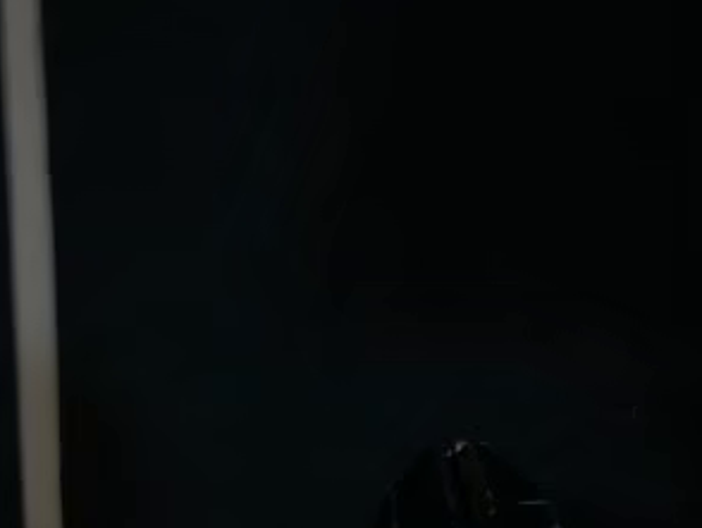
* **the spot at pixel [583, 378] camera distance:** 62.9 cm
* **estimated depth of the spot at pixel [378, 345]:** 66.2 cm
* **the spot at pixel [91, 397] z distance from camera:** 70.0 cm
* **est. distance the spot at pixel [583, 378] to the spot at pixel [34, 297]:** 39.6 cm
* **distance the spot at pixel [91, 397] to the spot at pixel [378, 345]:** 21.2 cm
